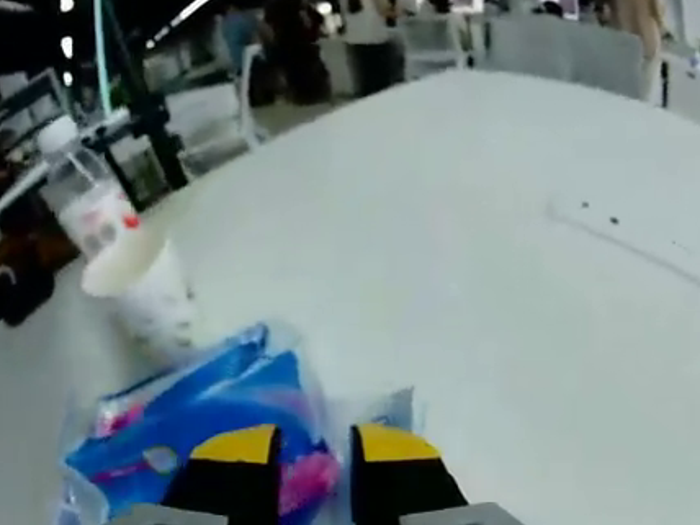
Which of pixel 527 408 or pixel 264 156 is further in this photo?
pixel 264 156

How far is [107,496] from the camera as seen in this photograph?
0.113m

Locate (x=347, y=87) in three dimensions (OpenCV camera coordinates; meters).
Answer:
(0.022, -1.930, 3.502)

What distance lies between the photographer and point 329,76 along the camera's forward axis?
3.543m

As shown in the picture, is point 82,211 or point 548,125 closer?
point 82,211

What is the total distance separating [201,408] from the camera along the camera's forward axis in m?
0.136

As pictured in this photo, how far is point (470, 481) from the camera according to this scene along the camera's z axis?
0.416 feet

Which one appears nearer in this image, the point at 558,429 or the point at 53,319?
the point at 558,429

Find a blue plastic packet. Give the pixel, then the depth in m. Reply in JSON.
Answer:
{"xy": [193, 419], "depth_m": 0.135}

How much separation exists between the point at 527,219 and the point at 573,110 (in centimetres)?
38.4

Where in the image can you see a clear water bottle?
(85, 201)

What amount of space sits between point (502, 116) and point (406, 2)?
3108 millimetres

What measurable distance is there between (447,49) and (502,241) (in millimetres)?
2746

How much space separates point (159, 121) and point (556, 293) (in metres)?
0.600

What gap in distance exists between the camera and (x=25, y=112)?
2332 millimetres

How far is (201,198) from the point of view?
42.7cm

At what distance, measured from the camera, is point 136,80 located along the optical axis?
1.353 feet

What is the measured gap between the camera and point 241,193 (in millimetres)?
408

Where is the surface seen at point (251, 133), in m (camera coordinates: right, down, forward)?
(-0.401, -0.547, 1.344)

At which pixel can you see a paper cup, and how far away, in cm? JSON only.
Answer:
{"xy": [144, 293], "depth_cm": 16.2}
